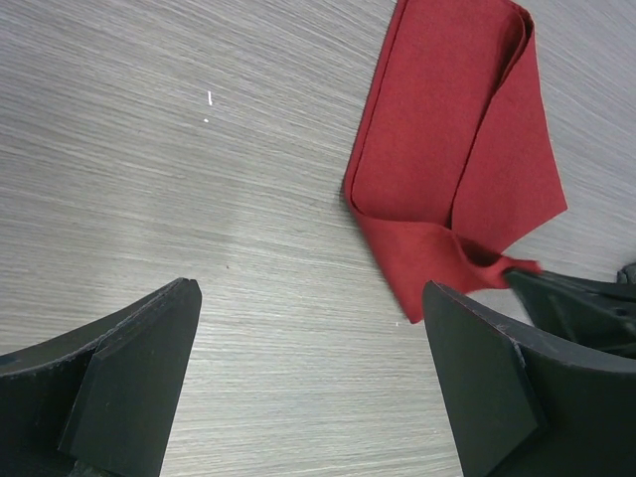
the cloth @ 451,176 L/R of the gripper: right
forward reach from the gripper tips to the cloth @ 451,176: 9.5 inches
